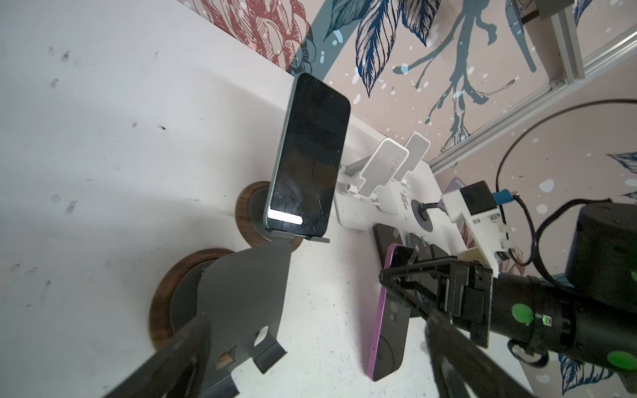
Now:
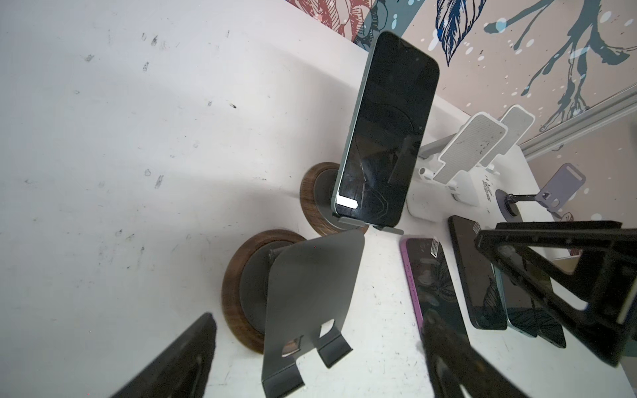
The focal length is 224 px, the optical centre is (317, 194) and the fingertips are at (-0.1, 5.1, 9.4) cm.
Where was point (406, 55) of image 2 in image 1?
[322, 93]
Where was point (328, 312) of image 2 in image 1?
[261, 319]
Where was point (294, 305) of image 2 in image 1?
[225, 315]
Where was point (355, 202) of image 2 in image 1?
[285, 217]
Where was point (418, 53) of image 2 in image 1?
[333, 92]
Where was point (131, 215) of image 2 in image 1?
[36, 245]
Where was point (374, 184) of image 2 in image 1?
[302, 200]
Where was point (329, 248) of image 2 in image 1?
[257, 259]
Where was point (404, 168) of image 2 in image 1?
[327, 186]
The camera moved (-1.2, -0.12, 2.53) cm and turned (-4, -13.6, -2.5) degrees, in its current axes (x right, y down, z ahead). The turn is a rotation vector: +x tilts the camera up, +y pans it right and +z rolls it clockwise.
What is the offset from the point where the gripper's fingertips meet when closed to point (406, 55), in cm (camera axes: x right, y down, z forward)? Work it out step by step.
Match in image 1: (322, 93)
Lens distortion: small
Corrected for the turn = (322, 93) rotated by (4, 13.6, 2.5) degrees = (383, 71)
Parallax in x = 383 − 406 = -23 px
Pixels from centre = 383 − 317 = 66 px
Depth = (focal length × move right − pixels from centre × move ahead) ÷ parallax = (224 × (-1.2) − 66 × 2.53) ÷ (-23) = (-268.8 − 166.98) ÷ (-23) = -435.78 ÷ (-23) = 18.9 cm
Right of the camera ≈ 7.6 cm
Down from the camera ≈ -10.9 cm
Offset = (right, down, depth) − fingertips = (7.6, -10.9, 18.9) − (-0.1, 5.1, 9.4) = (7.7, -16.0, 9.5) cm
Between the fingers? no
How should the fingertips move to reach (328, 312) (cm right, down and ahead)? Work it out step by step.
Match in image 1: (261, 319)
Lens distortion: small
Corrected for the turn = (261, 319) rotated by (4, 13.6, 2.5) degrees = (312, 294)
Parallax in y = 294 − 312 = -18 px
Pixels from centre = 294 − 194 = 100 px
Depth = (focal length × move down − pixels from centre × move ahead) ÷ parallax = (224 × (-0.12) − 100 × 2.53) ÷ (-18) = (-26.88 − 253) ÷ (-18) = -279.88 ÷ (-18) = 15.5 cm
Right of the camera ≈ 0.8 cm
Down from the camera ≈ 7.7 cm
Offset = (right, down, depth) − fingertips = (0.8, 7.7, 15.5) − (-0.1, 5.1, 9.4) = (0.9, 2.6, 6.1) cm
Between the fingers? no
